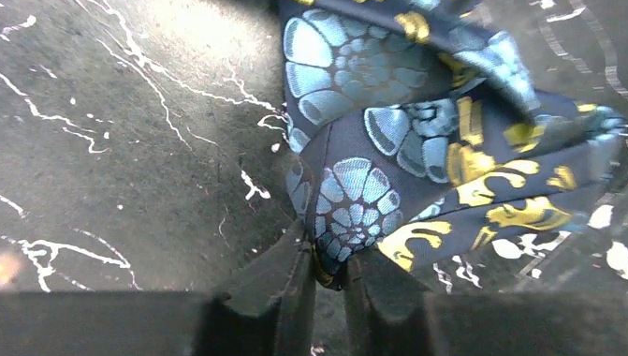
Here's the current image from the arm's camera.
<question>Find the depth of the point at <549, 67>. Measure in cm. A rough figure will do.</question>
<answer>18 cm</answer>
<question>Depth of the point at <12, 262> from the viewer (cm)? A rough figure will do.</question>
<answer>17 cm</answer>
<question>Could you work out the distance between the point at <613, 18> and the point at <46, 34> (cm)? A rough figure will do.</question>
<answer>24 cm</answer>
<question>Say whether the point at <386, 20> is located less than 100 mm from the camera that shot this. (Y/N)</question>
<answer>N</answer>
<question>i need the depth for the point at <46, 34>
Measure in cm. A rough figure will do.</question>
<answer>15 cm</answer>
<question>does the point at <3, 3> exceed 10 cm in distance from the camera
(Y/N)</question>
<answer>Y</answer>
